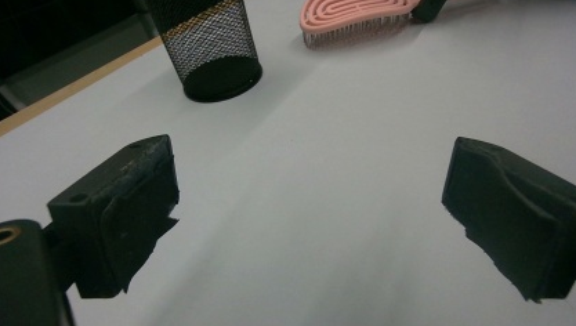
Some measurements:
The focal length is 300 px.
(1) Guess how far the brush at (355,17) is from the lens.
Solution: Looking through the camera, the brush at (355,17) is about 29.8 centimeters away.
(2) In this image, which is closer: point (242,84) or point (160,227)?
Solution: Comparing how far point (242,84) and point (160,227) are from the camera, the nearer is point (160,227).
(3) how far away is point (296,69) from the camera in this shot
Solution: Along the camera's viewing axis, point (296,69) is 30.4 centimeters out.
(4) Going by depth from the camera, is point (474,250) the nearer one relative to point (113,272)?
Solution: No.
(5) What distance is point (503,107) from the camera at?
Solution: Seen from the camera, point (503,107) lies at a depth of 21.0 centimeters.
